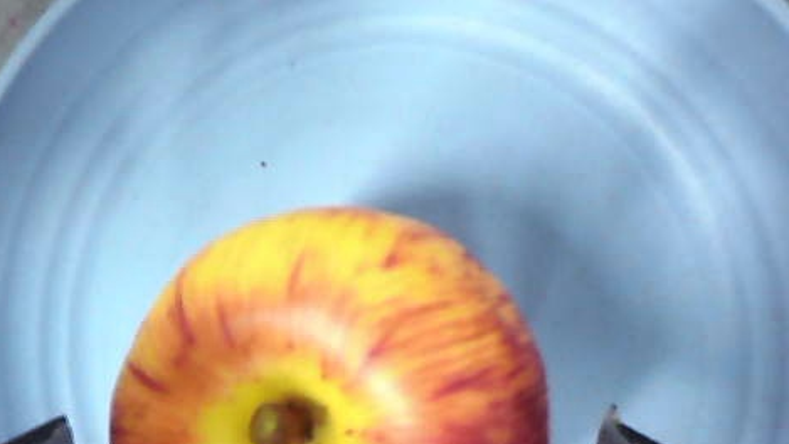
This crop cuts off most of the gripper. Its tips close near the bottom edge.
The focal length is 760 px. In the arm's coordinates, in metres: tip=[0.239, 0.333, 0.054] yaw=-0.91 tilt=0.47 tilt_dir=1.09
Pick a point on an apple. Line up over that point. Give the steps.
Apple: at (328, 407)
Spot straight below the gripper: (344, 438)
Error right in the image ≈ 0.003 m
Error up in the image ≈ 0.008 m
Image right, in the arm's axes = (cos(yaw), sin(yaw)) = (cos(-0.91), sin(-0.91)) = (0.614, -0.790)
Image up, in the arm's axes = (-sin(yaw), cos(yaw)) = (0.790, 0.614)
Move = error right × image right + error up × image up = 0.003 × (0.614, -0.790) + 0.008 × (0.790, 0.614) = (0.008, 0.003) m
New position = tip + move = (0.239, 0.333) + (0.008, 0.003) = (0.247, 0.336) m
Length of the move = √(0.008² + 0.003²) = 0.009 m
Lined up to begin with (within 0.02 m)? 0.009 < 0.02, so yes
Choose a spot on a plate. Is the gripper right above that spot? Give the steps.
Plate: at (542, 74)
Spot straight below the gripper: (344, 438)
Error right in the image ≈ 0.036 m
Error up in the image ≈ 0.072 m
Image right, in the arm's axes = (cos(yaw), sin(yaw)) = (cos(-0.91), sin(-0.91)) = (0.614, -0.790)
Image up, in the arm's axes = (-sin(yaw), cos(yaw)) = (0.790, 0.614)
Move = error right × image right + error up × image up = 0.036 × (0.614, -0.790) + 0.072 × (0.790, 0.614) = (0.079, 0.016) m
New position = tip + move = (0.239, 0.333) + (0.079, 0.016) = (0.318, 0.349) m
Length of the move = √(0.079² + 0.016²) = 0.081 m
Lined up (within 0.02 m)? 0.081 ≥ 0.02, so no
